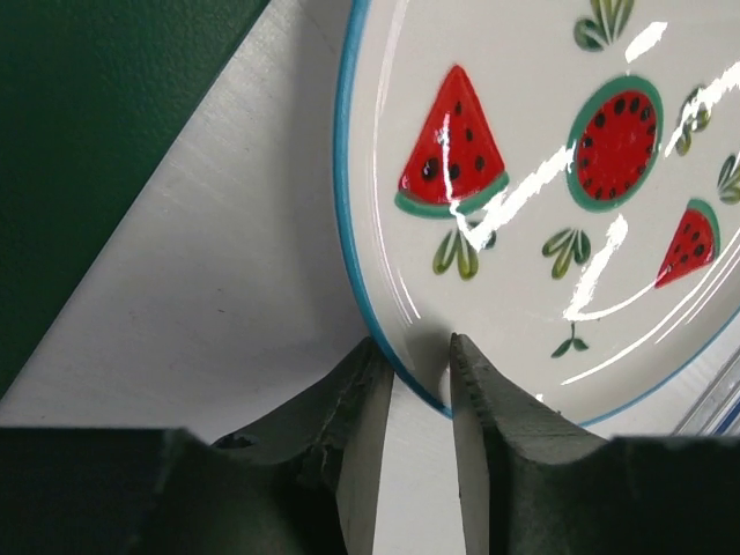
Seen from the camera, the spot at pixel column 427, row 95 lies at a depth of 11.7 cm.
Relative to the camera, the spot at pixel column 202, row 201 sits at a depth of 11.5 cm.
The distance from the spot at pixel column 303, row 153 to the spot at pixel column 398, row 110 is 2.4 cm.
The camera is separated from the spot at pixel column 345, row 325 by 14.4 cm.
The distance between the camera and the spot at pixel column 303, row 153 comes out to 12.0 cm.
Along the camera's viewing axis, the spot at pixel column 398, row 110 is 11.5 cm out.
